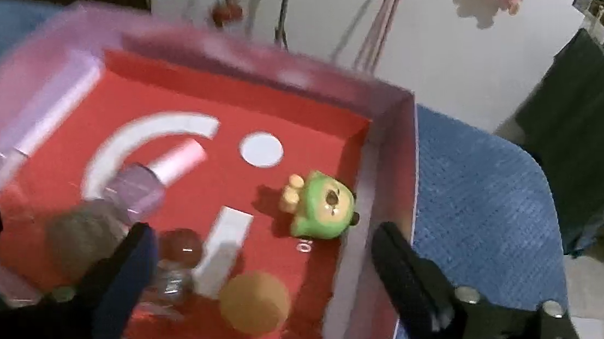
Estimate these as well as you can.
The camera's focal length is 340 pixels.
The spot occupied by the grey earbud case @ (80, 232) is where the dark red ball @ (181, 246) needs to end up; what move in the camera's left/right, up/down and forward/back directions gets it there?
left 2.6 inches; up 0.2 inches; back 0.1 inches

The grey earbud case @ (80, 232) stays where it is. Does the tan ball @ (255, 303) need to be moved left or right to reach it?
left

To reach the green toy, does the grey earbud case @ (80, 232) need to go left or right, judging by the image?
right

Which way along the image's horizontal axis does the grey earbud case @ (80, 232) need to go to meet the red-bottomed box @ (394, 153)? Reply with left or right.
right

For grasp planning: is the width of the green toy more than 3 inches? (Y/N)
N

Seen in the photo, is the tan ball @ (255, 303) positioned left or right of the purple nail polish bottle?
right

